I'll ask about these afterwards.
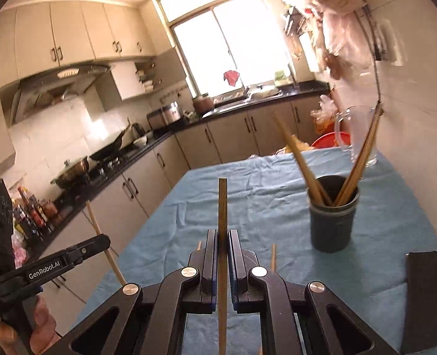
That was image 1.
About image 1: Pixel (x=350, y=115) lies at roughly 37.3 cm from the camera.
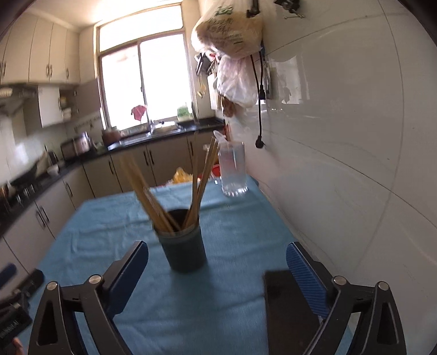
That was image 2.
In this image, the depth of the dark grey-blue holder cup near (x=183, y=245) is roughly 25.9 cm.
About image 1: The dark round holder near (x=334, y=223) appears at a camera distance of 21.6 cm.
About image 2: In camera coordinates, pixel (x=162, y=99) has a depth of 187.5 cm.
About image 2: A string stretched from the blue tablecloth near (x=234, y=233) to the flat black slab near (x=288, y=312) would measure 22.2 cm.
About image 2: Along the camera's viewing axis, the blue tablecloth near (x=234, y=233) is 38.2 cm out.
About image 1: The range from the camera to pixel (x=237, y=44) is 167.6 cm.
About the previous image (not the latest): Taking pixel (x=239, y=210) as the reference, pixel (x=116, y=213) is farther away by 61.3 cm.
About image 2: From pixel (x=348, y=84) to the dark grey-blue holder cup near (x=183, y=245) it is 42.1 cm.
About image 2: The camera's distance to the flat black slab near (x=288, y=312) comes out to 18.1 cm.
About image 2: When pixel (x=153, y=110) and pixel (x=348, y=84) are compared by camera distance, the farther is pixel (x=153, y=110).
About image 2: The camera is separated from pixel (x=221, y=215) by 44.5 cm.
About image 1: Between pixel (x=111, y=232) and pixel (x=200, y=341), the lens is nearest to pixel (x=200, y=341).
